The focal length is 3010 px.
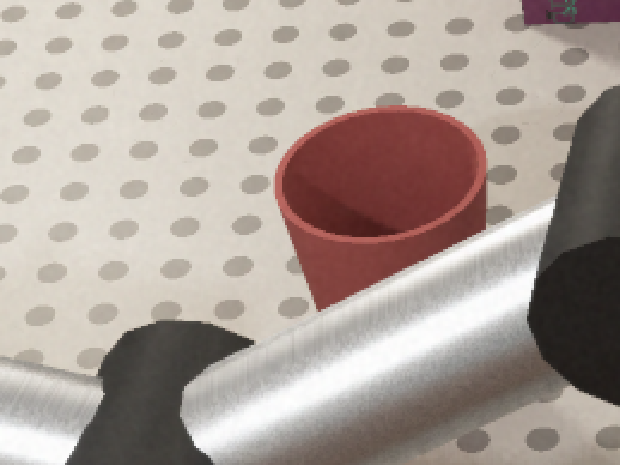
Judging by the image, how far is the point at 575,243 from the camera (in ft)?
2.352

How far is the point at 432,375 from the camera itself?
75.2cm

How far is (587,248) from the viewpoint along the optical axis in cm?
71.4

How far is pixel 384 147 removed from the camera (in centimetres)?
108.7
